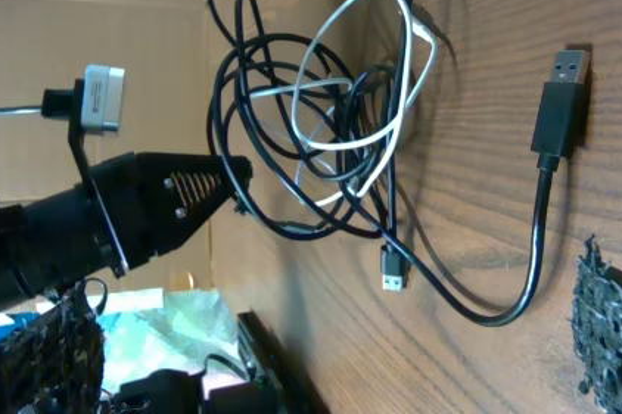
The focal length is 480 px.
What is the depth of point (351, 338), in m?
0.366
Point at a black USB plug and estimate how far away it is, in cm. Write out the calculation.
Location: (560, 120)
Endpoints: (550, 171), (575, 50)
Size in pixels = sqrt((575 - 550)^2 + (171 - 50)^2) = 124 px
Real size ≈ 4.4 cm
Depth = focal length * real size / size in pixels = 480 * 4.4 / 124 = 17.0 cm
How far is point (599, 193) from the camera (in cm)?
16.6
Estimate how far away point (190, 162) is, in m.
0.316
